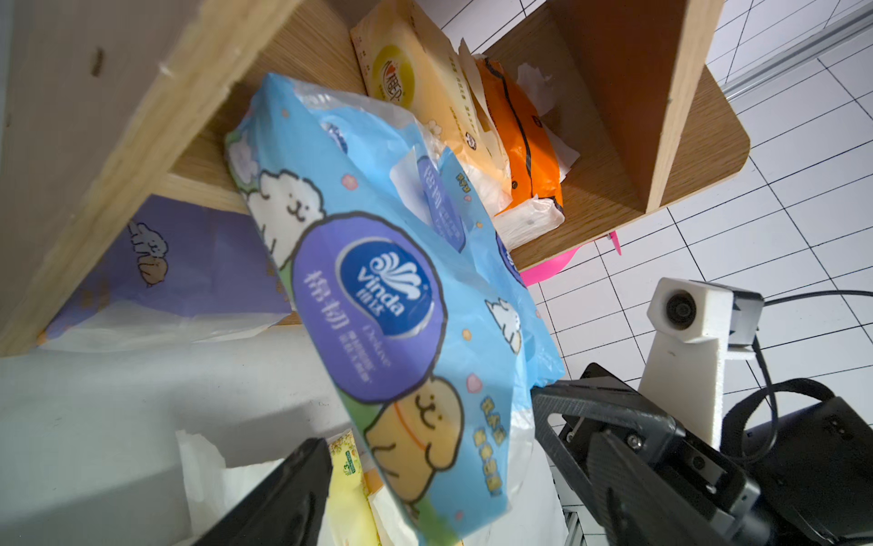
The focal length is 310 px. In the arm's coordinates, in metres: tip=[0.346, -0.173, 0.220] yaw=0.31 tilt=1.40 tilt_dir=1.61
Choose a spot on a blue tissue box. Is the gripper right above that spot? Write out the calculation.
Blue tissue box: pixel (392, 308)
Where the gripper would land: (157, 517)
Offset right in the picture ≈ -0.041 m (measured parallel to the ground, though from here the point appears right of the landing spot)
Offset up in the picture ≈ 0.020 m
Picture right, in the arm's axes = (cos(yaw), sin(yaw)) = (cos(0.31), sin(0.31)) = (0.952, 0.305)
Picture up, in the arm's axes = (-sin(yaw), cos(yaw)) = (-0.305, 0.952)
Move = offset right * picture right + offset up * picture up = -0.041 * (0.952, 0.305) + 0.020 * (-0.305, 0.952) = (-0.045, 0.007) m
Target = tip + move = (0.346, -0.173) + (-0.045, 0.007) = (0.301, -0.166) m
Length of the move = sqrt((-0.045)^2 + 0.007^2) = 0.046 m
Lined up (within 0.02 m)? 0.046 >= 0.02, so no
